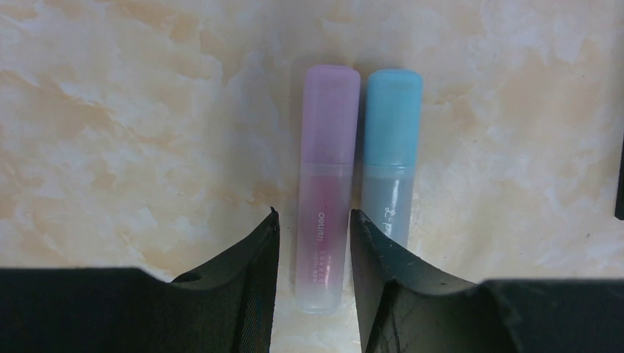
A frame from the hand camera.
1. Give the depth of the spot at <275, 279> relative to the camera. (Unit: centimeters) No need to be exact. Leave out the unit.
12
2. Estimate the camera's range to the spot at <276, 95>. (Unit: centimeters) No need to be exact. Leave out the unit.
15
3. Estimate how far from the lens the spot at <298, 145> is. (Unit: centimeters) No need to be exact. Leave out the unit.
15
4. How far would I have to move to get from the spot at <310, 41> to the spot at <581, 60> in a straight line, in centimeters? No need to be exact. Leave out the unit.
13
